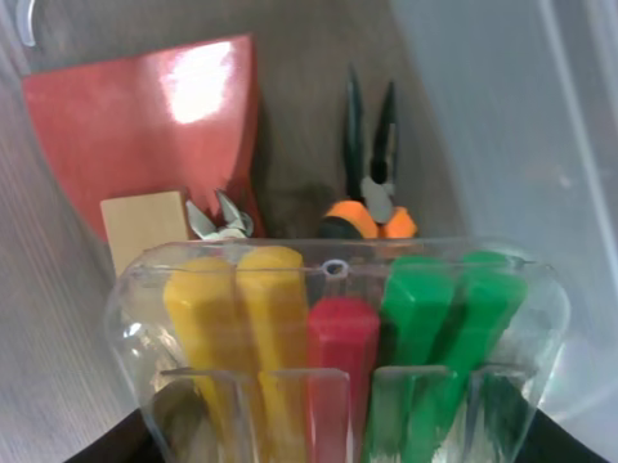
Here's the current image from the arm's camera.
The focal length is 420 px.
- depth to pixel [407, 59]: 19.8 cm
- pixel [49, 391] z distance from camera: 19.5 cm
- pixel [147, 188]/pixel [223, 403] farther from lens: pixel [147, 188]
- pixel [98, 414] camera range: 19.7 cm
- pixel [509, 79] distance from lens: 20.0 cm
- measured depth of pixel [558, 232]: 20.8 cm
